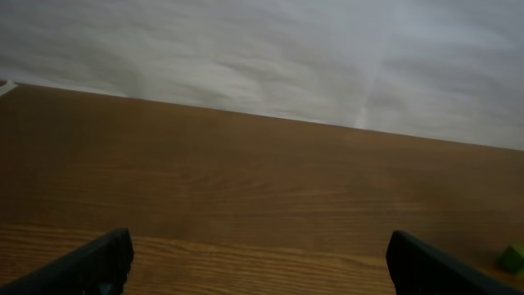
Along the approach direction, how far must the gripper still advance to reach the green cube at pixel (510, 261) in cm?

Around 18.3 cm.

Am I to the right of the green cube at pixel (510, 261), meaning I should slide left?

No.

